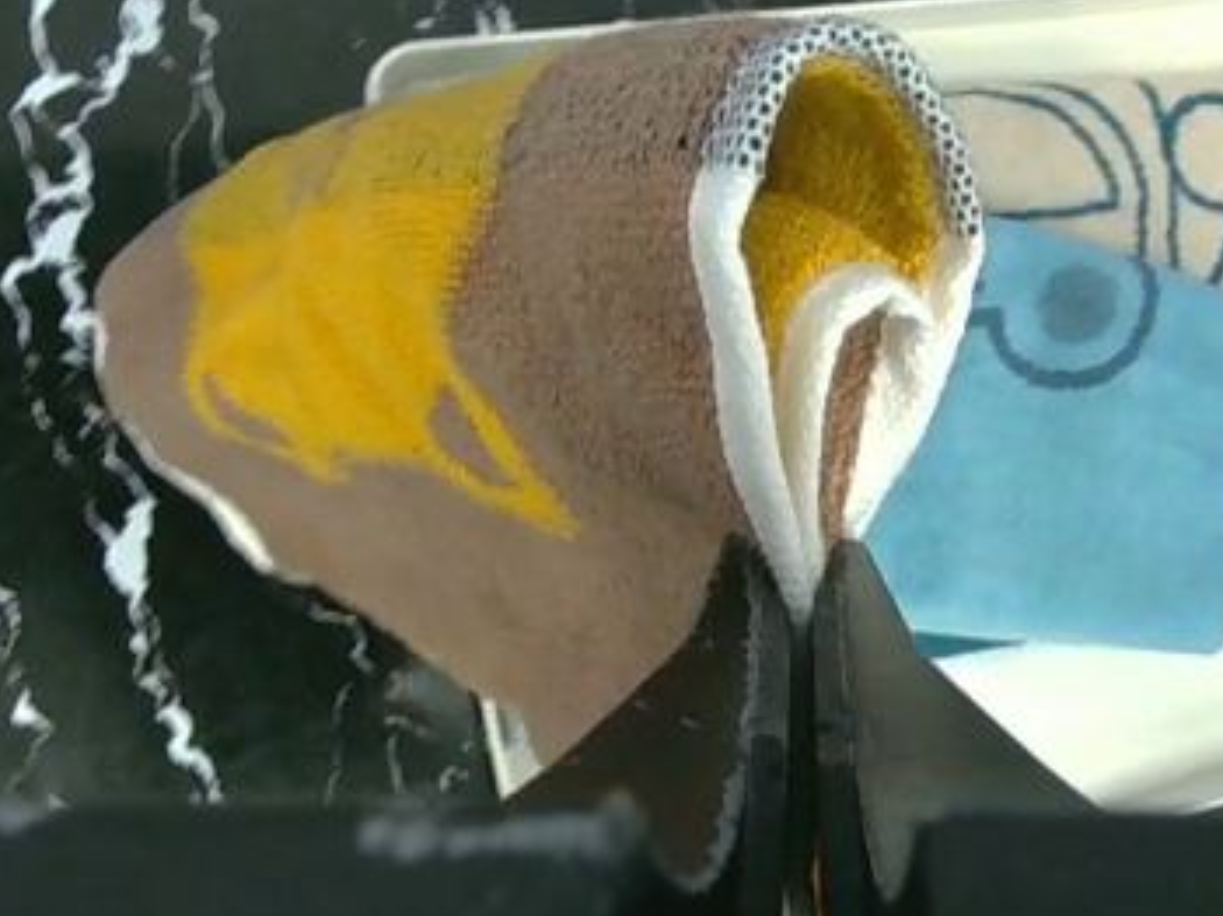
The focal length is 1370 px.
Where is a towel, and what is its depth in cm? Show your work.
Pixel: (1070, 505)
Opposite edges: (1032, 637), (1151, 268)
Size in pixels = √((1151 − 1032)² + (637 − 268)²) = 388 px
Physical size ≈ 12.8 cm
Depth = focal length × physical size / size in pixels = 1370 × 12.8 / 388 = 45.2 cm
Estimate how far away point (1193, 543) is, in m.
0.447
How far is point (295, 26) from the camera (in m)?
0.435
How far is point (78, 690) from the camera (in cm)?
40.0
